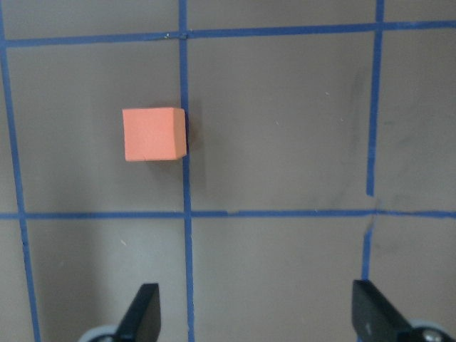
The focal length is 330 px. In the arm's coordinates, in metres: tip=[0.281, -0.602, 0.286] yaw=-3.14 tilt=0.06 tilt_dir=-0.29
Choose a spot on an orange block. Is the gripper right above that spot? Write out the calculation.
Orange block: at (154, 131)
Where the gripper would land: (252, 197)
Offset right in the image ≈ -0.109 m
Offset up in the image ≈ 0.088 m
Image right, in the arm's axes = (cos(yaw), sin(yaw)) = (cos(-3.14), sin(-3.14)) = (-1.000, -0.002)
Image up, in the arm's axes = (-sin(yaw), cos(yaw)) = (0.002, -1.000)
Move = offset right × image right + offset up × image up = -0.109 × (-1.000, -0.002) + 0.088 × (0.002, -1.000) = (0.109, -0.088) m
Goal = tip + move = (0.281, -0.602) + (0.109, -0.088) = (0.390, -0.690) m
Distance to move = √(0.109² + (-0.088)²) = 0.140 m
Lined up (within 0.02 m)? 0.140 ≥ 0.02, so no
